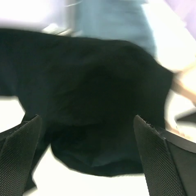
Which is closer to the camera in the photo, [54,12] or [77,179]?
[77,179]

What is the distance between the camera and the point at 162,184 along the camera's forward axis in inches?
3.60

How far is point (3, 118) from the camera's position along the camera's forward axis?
1.577ft

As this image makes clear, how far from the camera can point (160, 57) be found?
648mm

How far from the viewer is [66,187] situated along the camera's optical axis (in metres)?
0.436

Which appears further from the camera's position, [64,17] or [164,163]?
[64,17]

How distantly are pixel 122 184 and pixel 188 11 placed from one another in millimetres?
778

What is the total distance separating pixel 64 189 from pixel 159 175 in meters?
0.417

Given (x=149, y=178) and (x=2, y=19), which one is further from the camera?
(x=2, y=19)

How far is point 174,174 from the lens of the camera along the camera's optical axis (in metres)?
0.078

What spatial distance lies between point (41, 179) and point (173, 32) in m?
0.765

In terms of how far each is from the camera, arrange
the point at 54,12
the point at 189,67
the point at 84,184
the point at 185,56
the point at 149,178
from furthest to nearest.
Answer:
the point at 185,56 → the point at 54,12 → the point at 84,184 → the point at 189,67 → the point at 149,178

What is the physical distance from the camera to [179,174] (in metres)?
0.075

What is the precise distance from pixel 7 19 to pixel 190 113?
1.967ft

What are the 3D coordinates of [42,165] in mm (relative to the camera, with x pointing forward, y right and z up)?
(447, -158, -193)

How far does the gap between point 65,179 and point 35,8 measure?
560 millimetres

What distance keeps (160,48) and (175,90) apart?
537 mm

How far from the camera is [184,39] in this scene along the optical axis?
687mm

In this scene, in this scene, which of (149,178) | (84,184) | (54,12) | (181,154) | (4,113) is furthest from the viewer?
(54,12)

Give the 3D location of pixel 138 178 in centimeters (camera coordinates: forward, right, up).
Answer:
(46.9, 12.0, -23.9)

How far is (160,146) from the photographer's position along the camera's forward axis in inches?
3.59

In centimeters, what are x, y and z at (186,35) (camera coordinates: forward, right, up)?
(69.1, 38.3, 27.1)

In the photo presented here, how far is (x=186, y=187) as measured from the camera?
2.78 inches
